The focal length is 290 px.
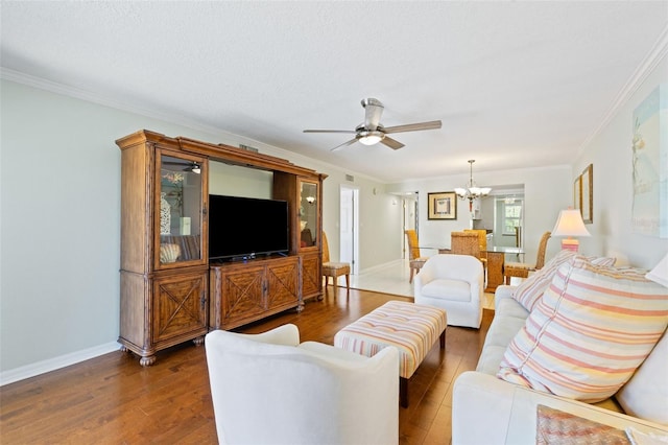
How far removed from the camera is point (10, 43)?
1907 mm

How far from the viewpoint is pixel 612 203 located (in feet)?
9.60

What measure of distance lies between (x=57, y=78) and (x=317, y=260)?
3368 millimetres

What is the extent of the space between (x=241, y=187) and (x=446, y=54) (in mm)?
2882

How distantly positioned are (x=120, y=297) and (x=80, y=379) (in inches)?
29.3

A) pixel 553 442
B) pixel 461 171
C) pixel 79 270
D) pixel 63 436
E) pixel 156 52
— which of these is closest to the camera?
pixel 553 442

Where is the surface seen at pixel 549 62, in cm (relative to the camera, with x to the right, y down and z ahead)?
(155, -115, 210)

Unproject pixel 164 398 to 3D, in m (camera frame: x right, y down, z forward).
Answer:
(-1.18, 1.22, 2.02)

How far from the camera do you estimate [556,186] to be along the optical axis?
19.4ft

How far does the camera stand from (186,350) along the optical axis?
280cm

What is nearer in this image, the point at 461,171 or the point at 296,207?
the point at 296,207

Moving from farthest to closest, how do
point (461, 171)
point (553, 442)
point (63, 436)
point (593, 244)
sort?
point (461, 171) > point (593, 244) > point (63, 436) > point (553, 442)

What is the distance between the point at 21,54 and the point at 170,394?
2588 mm

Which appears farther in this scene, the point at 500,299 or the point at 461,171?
the point at 461,171

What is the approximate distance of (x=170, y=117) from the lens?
3.19 m

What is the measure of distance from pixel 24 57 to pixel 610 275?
12.1ft

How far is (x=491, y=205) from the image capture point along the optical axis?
26.5 ft

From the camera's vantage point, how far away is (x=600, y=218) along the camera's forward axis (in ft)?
11.0

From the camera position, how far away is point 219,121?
11.2 feet

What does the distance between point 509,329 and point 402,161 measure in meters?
3.87

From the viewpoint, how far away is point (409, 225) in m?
10.3

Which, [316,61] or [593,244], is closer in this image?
[316,61]

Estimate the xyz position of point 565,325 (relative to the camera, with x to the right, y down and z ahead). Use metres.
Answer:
(0.92, 0.41, 1.16)
